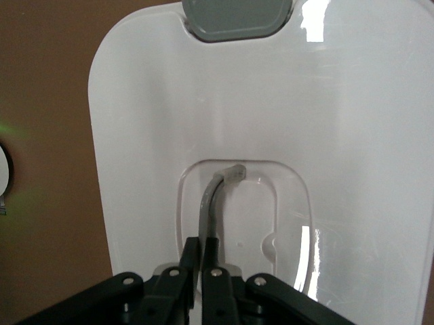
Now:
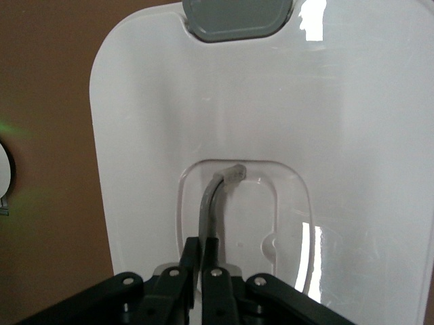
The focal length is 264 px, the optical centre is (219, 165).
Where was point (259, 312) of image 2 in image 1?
on the gripper
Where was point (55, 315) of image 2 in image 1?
on the gripper
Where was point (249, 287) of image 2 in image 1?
on the gripper
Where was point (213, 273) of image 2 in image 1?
on the gripper
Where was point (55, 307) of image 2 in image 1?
on the gripper
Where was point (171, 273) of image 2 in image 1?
on the gripper
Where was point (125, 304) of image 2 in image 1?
on the gripper
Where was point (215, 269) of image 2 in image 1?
on the gripper
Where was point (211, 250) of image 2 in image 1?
on the gripper
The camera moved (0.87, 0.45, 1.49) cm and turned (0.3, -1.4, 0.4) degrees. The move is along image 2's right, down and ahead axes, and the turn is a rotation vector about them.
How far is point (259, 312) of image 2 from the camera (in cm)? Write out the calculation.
Same point in image 1: it moves with the camera, so can't triangulate
Estimated depth ≈ 10.8 cm
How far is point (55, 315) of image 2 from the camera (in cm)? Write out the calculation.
Same point in image 1: it moves with the camera, so can't triangulate
Estimated depth ≈ 9.1 cm
